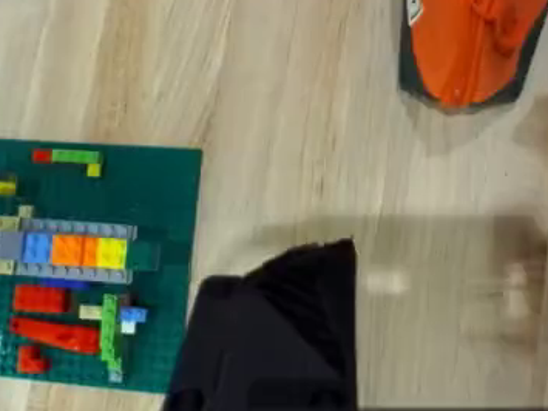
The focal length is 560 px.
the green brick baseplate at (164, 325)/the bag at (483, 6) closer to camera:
The bag
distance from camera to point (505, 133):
13in
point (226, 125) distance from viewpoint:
15in
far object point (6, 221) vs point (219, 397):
Point (6, 221)
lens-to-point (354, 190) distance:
14in
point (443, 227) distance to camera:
13in
